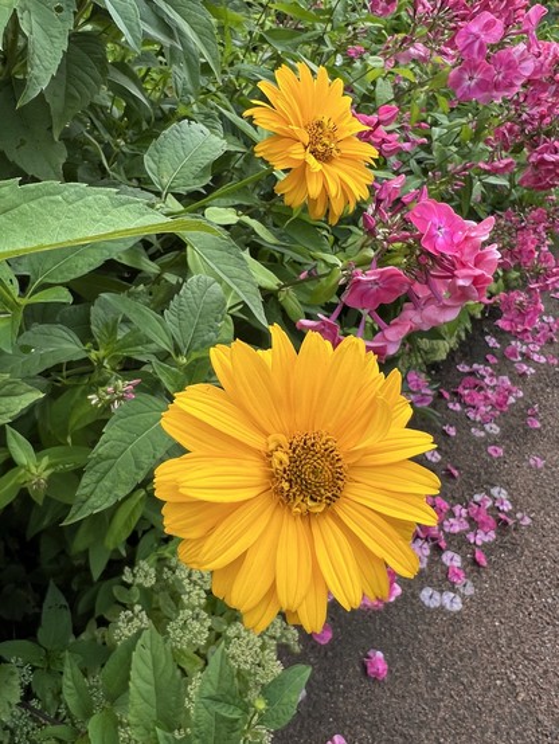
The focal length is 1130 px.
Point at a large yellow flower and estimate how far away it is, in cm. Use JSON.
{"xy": [296, 477], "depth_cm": 30.8}
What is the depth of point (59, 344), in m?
0.332
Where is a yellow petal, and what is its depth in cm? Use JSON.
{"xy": [336, 560], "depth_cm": 30.1}
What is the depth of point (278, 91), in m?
0.408
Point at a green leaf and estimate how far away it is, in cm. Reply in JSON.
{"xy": [122, 455], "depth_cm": 31.3}
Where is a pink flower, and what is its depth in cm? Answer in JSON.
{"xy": [375, 288], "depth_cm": 36.1}
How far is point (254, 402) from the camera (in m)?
0.306
